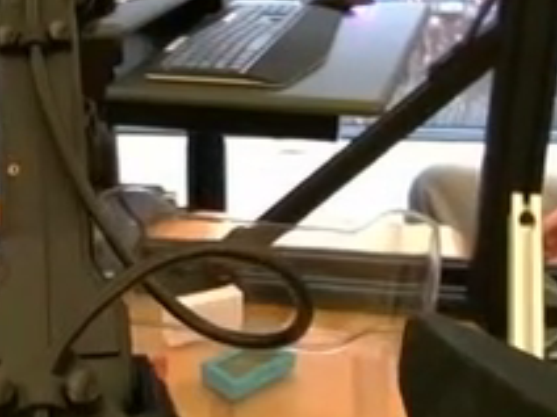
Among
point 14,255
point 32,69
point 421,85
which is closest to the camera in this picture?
point 14,255

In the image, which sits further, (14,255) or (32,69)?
(32,69)

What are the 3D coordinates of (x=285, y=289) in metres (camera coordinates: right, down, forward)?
(0.002, 0.067, 0.723)

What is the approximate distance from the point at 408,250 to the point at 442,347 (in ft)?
2.02

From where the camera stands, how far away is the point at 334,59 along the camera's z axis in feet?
4.05

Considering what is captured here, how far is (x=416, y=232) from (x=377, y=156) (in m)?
0.09

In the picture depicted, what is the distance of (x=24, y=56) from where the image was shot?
35.6cm

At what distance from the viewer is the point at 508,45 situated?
24.71 inches

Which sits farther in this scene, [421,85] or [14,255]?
[421,85]

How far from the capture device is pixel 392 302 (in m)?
0.71

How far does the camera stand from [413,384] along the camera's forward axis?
110 millimetres

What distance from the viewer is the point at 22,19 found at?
0.36 metres

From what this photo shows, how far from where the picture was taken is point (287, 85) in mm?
1114

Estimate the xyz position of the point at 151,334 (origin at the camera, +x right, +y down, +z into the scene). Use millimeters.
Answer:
(-91, 89, 598)

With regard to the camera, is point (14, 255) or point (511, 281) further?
point (511, 281)

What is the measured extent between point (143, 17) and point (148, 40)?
3.9cm

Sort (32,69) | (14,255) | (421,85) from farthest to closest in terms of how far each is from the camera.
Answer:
(421,85)
(32,69)
(14,255)

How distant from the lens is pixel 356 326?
708 millimetres

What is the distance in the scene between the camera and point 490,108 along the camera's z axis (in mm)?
653

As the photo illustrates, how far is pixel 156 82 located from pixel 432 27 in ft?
1.80

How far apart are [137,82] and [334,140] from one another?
0.849 feet

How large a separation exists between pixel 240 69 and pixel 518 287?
0.57 metres

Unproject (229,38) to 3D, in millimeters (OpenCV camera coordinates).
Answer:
(-75, -254, 1275)
